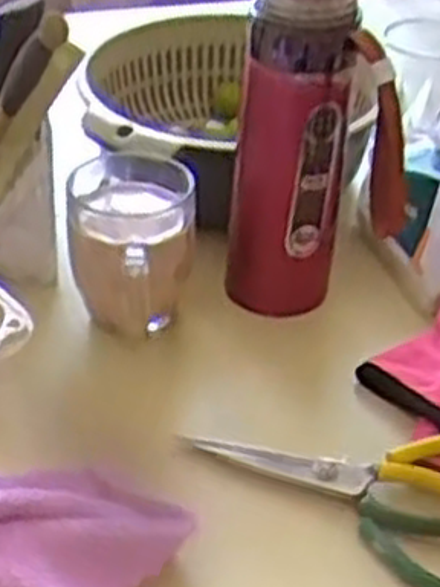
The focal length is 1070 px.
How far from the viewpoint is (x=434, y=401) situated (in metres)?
0.614

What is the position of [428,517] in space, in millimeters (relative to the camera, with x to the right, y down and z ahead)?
(108, 116, 550)

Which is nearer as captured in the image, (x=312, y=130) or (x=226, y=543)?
(x=226, y=543)

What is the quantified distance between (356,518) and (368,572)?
33 mm

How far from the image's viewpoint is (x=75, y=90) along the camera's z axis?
2.569ft

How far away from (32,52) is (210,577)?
30.2 centimetres

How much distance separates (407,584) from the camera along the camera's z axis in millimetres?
521

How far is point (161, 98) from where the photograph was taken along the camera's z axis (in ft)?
2.978

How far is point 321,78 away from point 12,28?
0.661 feet

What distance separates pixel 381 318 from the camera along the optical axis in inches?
27.33

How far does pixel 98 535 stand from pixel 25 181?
10.52 inches

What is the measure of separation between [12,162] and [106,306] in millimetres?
102

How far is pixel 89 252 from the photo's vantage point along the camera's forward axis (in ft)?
2.089

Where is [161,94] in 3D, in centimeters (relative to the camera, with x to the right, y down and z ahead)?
(-4.9, -16.1, 90.5)

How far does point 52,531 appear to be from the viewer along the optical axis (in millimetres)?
489

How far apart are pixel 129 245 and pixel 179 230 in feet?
0.103

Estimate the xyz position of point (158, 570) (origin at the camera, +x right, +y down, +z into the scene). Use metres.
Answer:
(-0.030, 0.136, 0.514)

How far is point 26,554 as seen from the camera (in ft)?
1.550

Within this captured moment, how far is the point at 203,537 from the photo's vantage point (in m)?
0.532
